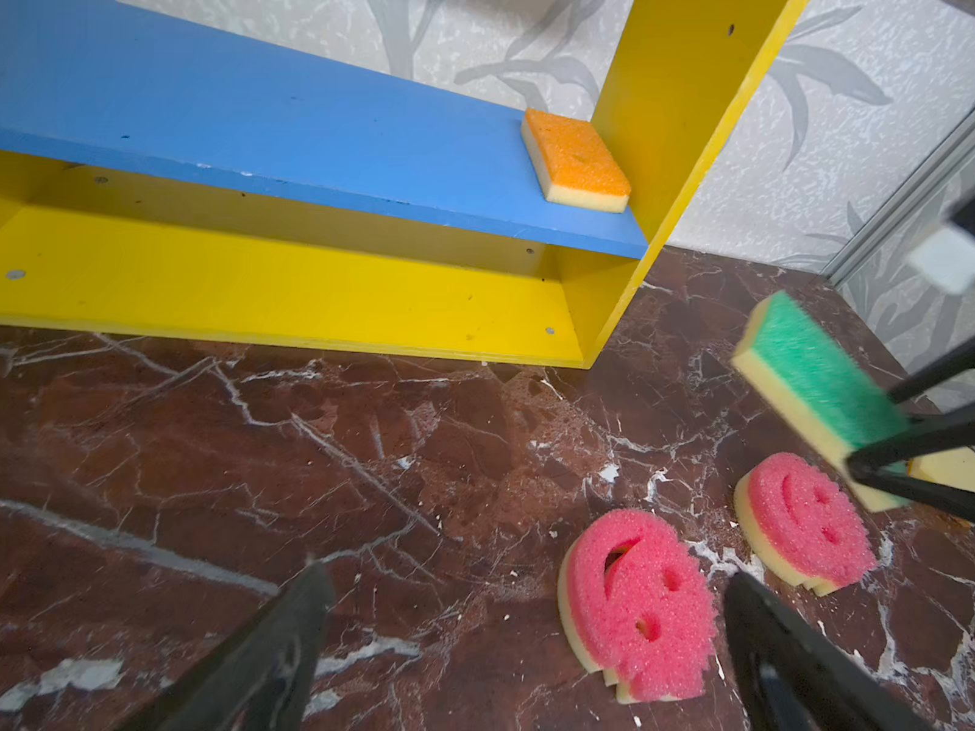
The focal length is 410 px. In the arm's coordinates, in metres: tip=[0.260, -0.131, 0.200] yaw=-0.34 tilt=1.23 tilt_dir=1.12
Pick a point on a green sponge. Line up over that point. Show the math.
Green sponge: at (790, 359)
Where the gripper would land: (416, 702)
Gap right in the image ≈ 0.171 m
Gap up in the image ≈ 0.135 m
Image right, in the arm's axes = (cos(yaw), sin(yaw)) = (cos(-0.34), sin(-0.34)) = (0.943, -0.333)
Image up, in the arm's axes = (-sin(yaw), cos(yaw)) = (0.333, 0.943)
Move = gap right × image right + gap up × image up = 0.171 × (0.943, -0.333) + 0.135 × (0.333, 0.943) = (0.206, 0.070) m
Target = tip + move = (0.260, -0.131) + (0.206, 0.070) = (0.466, -0.061) m
Distance to move = √(0.206² + 0.070²) = 0.218 m
Lined up to begin with (within 0.02 m)? 0.218 ≥ 0.02, so no
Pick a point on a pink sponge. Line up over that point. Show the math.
Pink sponge: at (636, 607)
Where the gripper would land: (416, 702)
Gap right in the image ≈ 0.125 m
Gap up in the image ≈ 0.043 m
Image right, in the arm's axes = (cos(yaw), sin(yaw)) = (cos(-0.34), sin(-0.34)) = (0.943, -0.333)
Image up, in the arm's axes = (-sin(yaw), cos(yaw)) = (0.333, 0.943)
Move = gap right × image right + gap up × image up = 0.125 × (0.943, -0.333) + 0.043 × (0.333, 0.943) = (0.132, -0.001) m
Target = tip + move = (0.260, -0.131) + (0.132, -0.001) = (0.392, -0.132) m
Distance to move = √(0.132² + (-0.001)²) = 0.132 m
Lined up to begin with (within 0.02 m)? 0.132 ≥ 0.02, so no
